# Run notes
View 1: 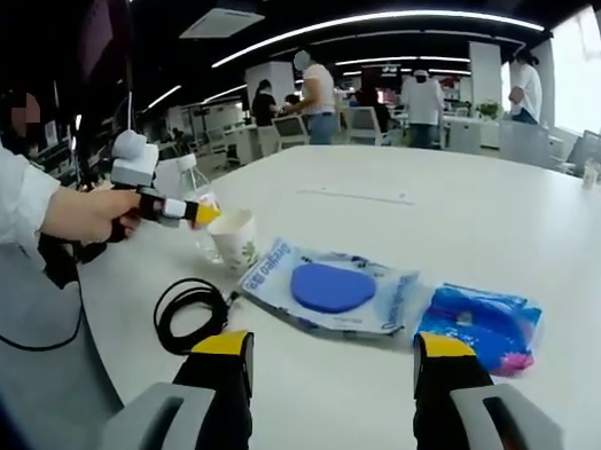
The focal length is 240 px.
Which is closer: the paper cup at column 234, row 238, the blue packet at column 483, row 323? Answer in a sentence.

The blue packet is in front.

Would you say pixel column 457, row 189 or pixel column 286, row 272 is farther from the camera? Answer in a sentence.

Pixel column 457, row 189 is the farther one.

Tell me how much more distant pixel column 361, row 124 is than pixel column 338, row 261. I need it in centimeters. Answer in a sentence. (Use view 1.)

It's 223.9 centimeters farther away.

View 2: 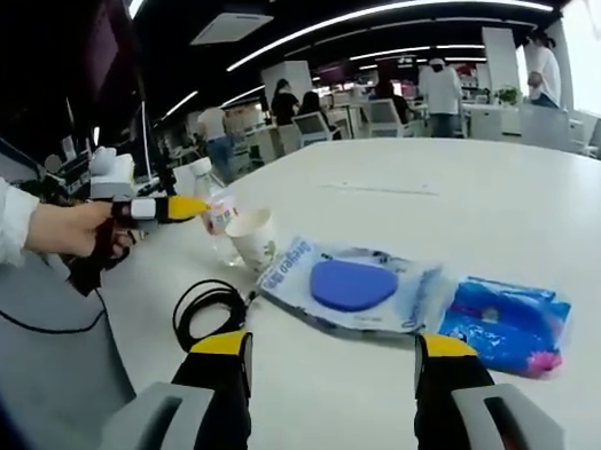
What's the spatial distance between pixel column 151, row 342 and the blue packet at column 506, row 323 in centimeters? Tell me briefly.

~42.8 centimeters

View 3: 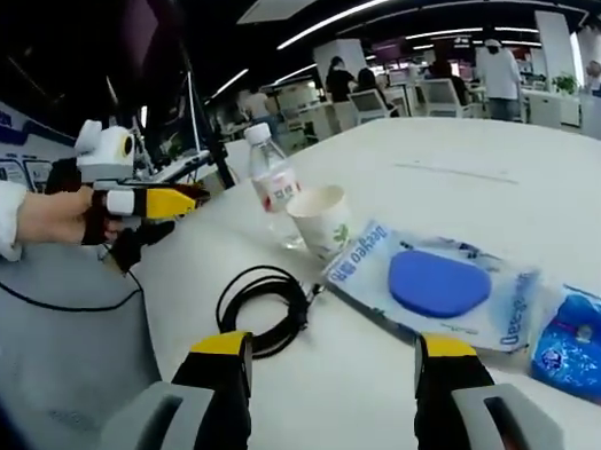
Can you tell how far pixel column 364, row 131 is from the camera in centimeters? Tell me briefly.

90.5 centimeters from the camera.

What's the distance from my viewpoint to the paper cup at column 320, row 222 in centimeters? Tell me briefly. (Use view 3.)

Approximately 24.9 centimeters.

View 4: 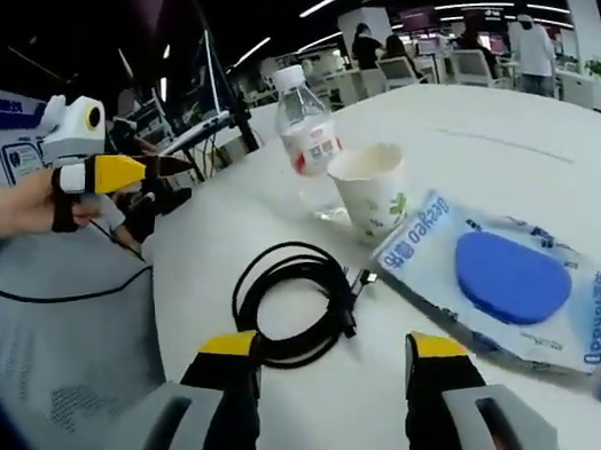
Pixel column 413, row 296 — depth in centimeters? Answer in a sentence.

Its depth is about 16.5 centimeters.

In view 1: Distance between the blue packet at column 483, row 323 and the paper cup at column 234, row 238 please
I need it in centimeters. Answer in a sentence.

It comes to 30.5 centimeters.

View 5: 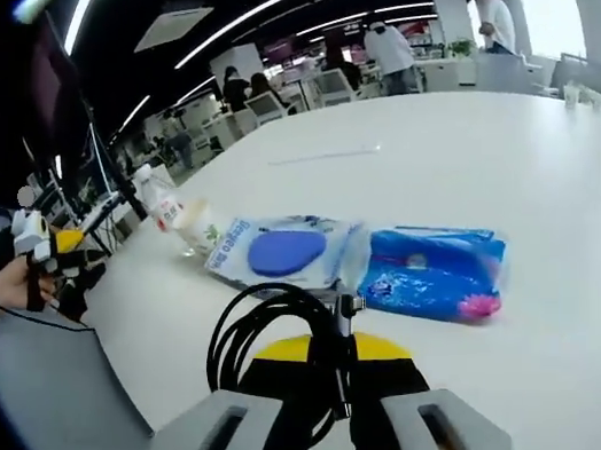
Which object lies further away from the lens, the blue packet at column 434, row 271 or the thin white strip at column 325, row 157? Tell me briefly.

the thin white strip

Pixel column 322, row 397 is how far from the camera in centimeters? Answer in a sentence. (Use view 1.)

That's 17.0 centimeters.

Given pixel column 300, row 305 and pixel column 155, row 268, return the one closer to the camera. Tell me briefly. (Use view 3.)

Looks like pixel column 300, row 305.

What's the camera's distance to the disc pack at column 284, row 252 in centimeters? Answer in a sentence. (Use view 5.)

Its depth is about 29.2 centimeters.

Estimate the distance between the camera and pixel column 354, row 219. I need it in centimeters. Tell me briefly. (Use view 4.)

Roughly 21.3 centimeters.

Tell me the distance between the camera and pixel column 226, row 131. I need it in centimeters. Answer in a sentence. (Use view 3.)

The depth is 542.1 centimeters.

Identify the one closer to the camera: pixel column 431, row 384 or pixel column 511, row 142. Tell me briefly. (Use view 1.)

Closer: pixel column 431, row 384

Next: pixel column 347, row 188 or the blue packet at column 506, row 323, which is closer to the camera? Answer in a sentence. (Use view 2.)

The blue packet at column 506, row 323 is closer to the camera.

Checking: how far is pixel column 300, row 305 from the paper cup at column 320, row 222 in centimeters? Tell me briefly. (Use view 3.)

About 8.9 centimeters apart.

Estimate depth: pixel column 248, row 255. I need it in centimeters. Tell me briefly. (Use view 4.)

28.7 centimeters from the camera.

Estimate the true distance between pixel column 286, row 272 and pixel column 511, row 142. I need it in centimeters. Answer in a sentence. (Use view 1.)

It comes to 189.3 centimeters.

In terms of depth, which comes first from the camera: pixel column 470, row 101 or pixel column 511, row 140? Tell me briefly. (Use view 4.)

Pixel column 511, row 140, it seems.

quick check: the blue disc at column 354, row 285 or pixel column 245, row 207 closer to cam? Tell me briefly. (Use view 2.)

Going with the blue disc at column 354, row 285.

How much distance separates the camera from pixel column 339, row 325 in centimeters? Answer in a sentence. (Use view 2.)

It's about 21.9 centimeters away.

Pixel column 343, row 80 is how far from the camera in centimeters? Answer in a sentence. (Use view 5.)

It's 226.2 centimeters away.

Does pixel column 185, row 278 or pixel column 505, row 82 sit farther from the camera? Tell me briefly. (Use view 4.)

Probably pixel column 505, row 82.

